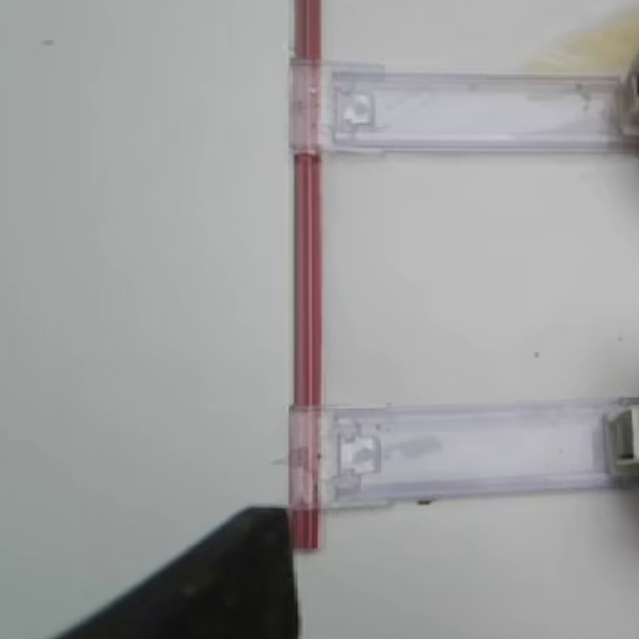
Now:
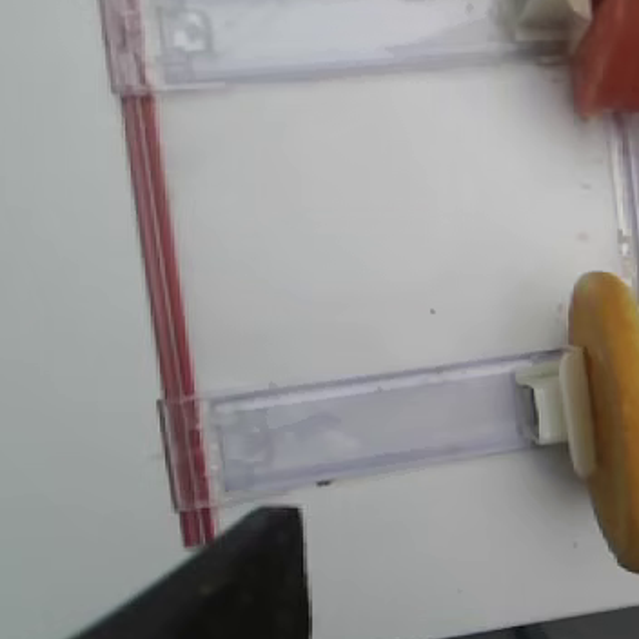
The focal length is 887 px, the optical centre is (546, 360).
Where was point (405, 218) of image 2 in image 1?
[519, 272]
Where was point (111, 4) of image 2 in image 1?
[298, 83]
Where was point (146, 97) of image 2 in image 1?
[315, 156]
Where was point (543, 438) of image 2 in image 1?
[637, 456]
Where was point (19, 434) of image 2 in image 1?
[161, 428]
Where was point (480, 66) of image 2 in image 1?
[592, 153]
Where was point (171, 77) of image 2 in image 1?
[338, 141]
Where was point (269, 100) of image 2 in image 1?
[415, 167]
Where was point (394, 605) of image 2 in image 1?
[477, 628]
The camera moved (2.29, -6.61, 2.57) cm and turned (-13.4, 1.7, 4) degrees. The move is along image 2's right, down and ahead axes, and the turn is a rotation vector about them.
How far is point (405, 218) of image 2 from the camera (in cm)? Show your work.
In image 1: (519, 272)
Lens distortion: small
With the camera's turn undone = (519, 272) rotated by (13.4, -1.7, -4) degrees = (476, 57)
Parallax in y = 57 - 218 = -161 px
Pixels from centre = 57 - 360 = -303 px
Depth = (focal length * move down - pixels from centre * move ahead) / parallax = (887 * (-6.61) - (-303) * 2.57) / (-161) = (-5863.07 - (-778.71)) / (-161) = -5084.36 / (-161) = 31.6 cm
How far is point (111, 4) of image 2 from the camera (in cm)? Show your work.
In image 1: (298, 83)
Lens distortion: small
With the camera's turn undone = (298, 83) rotated by (13.4, -1.7, -4) degrees = (212, -149)
Parallax in y = -149 - 4 = -153 px
Pixels from centre = -149 - 360 = -509 px
Depth = (focal length * move down - pixels from centre * move ahead) / parallax = (887 * (-6.61) - (-509) * 2.57) / (-153) = (-5863.07 - (-1308.13)) / (-153) = -4554.94 / (-153) = 29.8 cm
